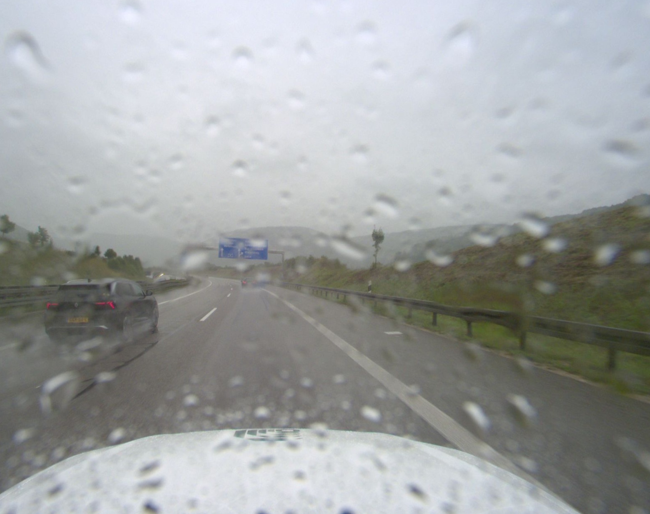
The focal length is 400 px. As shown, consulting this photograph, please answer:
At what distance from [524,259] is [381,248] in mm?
19950

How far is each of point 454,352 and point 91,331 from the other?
6974 millimetres

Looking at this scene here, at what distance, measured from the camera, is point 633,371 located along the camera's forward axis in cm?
681

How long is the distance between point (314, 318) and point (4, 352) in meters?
9.70

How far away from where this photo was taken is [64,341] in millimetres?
7038

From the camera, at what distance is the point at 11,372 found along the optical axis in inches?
253

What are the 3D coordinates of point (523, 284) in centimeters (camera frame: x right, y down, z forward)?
(707, 105, 1622)

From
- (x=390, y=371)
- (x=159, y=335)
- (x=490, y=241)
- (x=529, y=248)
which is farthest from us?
(x=490, y=241)

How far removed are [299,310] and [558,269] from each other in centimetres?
963

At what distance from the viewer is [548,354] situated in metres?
7.86

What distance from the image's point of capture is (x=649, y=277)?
1196 centimetres

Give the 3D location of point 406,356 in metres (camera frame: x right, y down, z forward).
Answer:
(1.40, 1.78, 7.53)

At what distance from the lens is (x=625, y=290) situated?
1213cm

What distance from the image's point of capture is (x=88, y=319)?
720 centimetres

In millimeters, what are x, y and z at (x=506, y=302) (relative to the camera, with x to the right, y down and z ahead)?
(6268, 1629, 15553)

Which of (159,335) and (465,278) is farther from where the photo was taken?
(465,278)

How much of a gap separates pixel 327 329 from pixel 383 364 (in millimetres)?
4518

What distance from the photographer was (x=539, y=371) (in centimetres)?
658

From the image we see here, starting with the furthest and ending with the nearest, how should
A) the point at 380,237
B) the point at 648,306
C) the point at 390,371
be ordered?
the point at 380,237, the point at 648,306, the point at 390,371

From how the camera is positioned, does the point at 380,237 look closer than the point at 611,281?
No

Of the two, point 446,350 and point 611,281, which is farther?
point 611,281

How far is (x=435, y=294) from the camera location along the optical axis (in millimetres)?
20818

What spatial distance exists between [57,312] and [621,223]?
18609 millimetres
